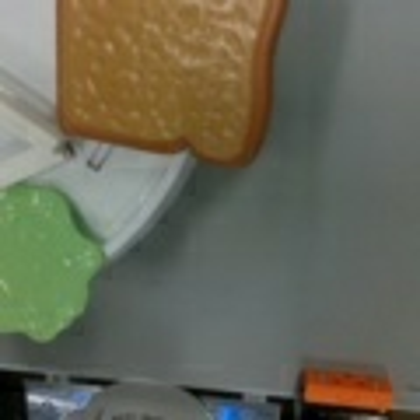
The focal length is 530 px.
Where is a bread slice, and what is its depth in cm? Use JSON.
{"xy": [166, 75], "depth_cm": 19.2}
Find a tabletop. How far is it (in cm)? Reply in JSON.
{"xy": [306, 246], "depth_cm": 32.7}
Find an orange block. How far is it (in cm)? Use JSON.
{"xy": [344, 390], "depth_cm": 35.2}
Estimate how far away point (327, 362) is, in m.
0.354
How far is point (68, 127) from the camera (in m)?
0.211
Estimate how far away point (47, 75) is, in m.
0.214
